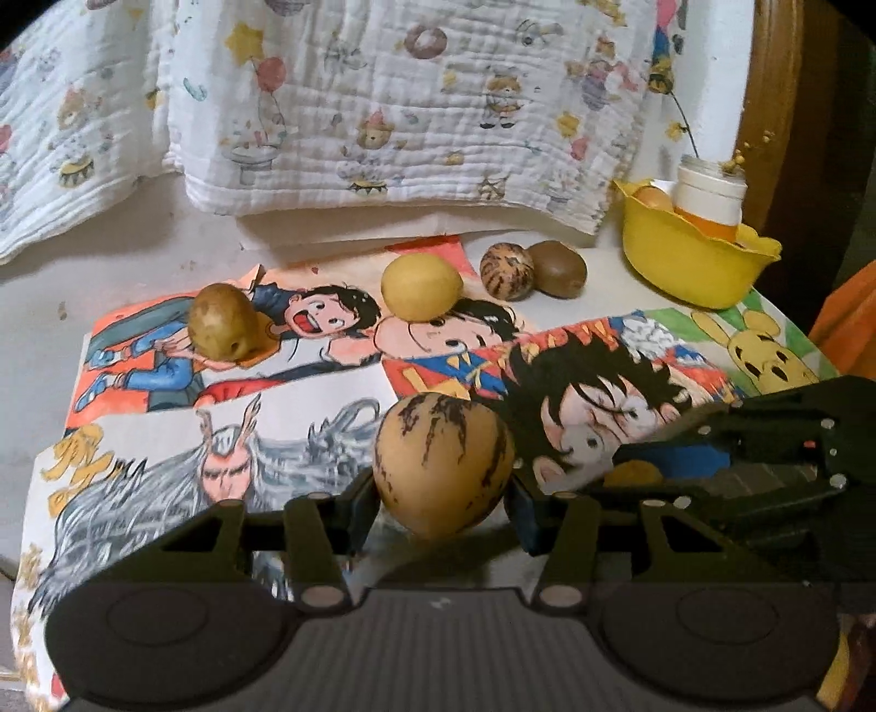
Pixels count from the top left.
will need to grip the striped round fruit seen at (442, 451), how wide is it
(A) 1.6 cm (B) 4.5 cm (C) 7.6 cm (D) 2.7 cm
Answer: (B) 4.5 cm
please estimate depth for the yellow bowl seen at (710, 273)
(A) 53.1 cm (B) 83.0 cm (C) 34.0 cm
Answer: (C) 34.0 cm
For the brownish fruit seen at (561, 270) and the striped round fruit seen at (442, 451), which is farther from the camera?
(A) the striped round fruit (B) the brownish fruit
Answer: (B) the brownish fruit
